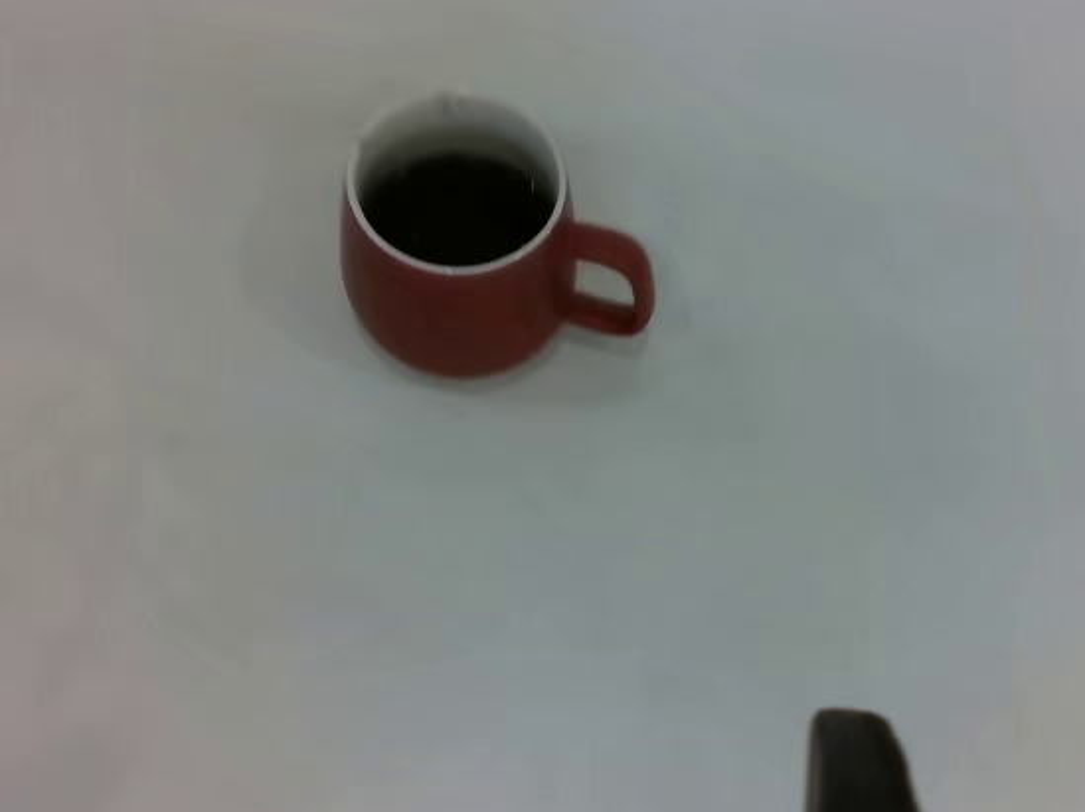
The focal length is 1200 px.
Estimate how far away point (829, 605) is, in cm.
48.5
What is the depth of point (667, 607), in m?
0.47
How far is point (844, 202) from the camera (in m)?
0.57
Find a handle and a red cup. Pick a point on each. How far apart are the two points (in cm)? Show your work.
Handle: at (599, 245), depth ≈ 47.4 cm
Red cup: at (449, 321), depth ≈ 45.5 cm
Gap across the image ≈ 6.5 cm
Depth gap = 47.4 - 45.5 = 1.9 cm
Straight-line distance = √(gap across the image² + depth gap²) = √(6.5² + 1.9²) = 6.8 cm
